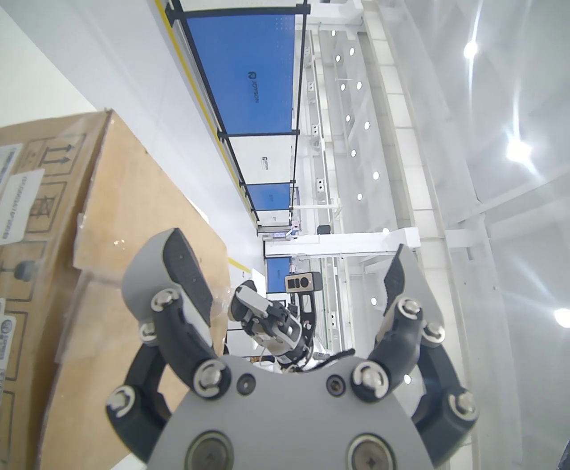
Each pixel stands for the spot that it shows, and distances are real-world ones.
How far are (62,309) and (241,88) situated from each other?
2.814m

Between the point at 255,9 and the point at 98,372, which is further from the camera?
the point at 255,9

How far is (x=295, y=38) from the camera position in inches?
71.34

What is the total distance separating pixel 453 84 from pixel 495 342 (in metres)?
4.449

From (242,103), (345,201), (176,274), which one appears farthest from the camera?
(345,201)

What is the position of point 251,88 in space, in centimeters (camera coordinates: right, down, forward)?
(-44.0, -163.0, 231.3)

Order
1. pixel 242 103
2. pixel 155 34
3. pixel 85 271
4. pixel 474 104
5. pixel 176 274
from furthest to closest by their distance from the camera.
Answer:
pixel 474 104 > pixel 242 103 > pixel 155 34 > pixel 85 271 > pixel 176 274

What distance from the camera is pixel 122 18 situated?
108.1 centimetres

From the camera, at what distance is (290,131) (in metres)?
2.945

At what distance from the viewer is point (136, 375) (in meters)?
0.069

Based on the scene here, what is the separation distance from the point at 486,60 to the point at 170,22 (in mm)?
4208

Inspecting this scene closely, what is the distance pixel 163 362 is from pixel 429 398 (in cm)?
9.4

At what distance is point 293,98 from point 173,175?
1.617 meters

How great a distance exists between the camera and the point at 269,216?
5.608 m

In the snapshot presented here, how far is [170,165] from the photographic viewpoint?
1.708 meters

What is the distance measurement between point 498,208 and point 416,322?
437.3cm

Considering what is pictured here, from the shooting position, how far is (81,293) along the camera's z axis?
4.44 inches

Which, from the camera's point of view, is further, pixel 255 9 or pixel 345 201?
pixel 345 201

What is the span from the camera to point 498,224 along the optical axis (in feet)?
10.194

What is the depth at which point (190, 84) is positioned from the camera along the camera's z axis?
2.062 m

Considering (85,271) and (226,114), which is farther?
(226,114)

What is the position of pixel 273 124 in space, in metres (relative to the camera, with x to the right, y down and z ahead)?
(-0.234, -1.482, 2.813)

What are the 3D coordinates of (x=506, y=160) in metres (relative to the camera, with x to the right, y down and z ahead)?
(3.102, -1.087, 2.836)
